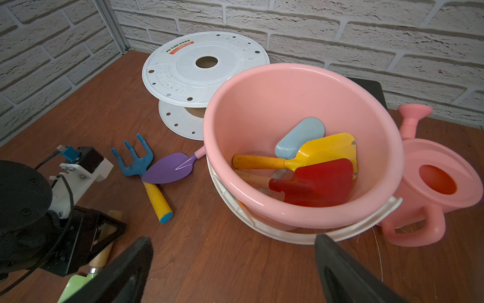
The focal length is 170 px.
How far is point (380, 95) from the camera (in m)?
0.38
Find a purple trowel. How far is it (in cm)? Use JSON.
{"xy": [174, 167], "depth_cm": 36.8}
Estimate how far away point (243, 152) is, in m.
0.35
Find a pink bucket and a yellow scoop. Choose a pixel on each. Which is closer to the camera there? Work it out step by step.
Pink bucket: at (264, 100), depth ~ 28.8 cm
Yellow scoop: at (336, 146), depth ~ 24.0 cm
Compare the depths: 24.0 < 28.8
Closer to the camera: yellow scoop
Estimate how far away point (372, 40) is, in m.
0.40
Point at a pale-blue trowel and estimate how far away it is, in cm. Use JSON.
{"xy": [308, 130], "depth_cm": 29.4}
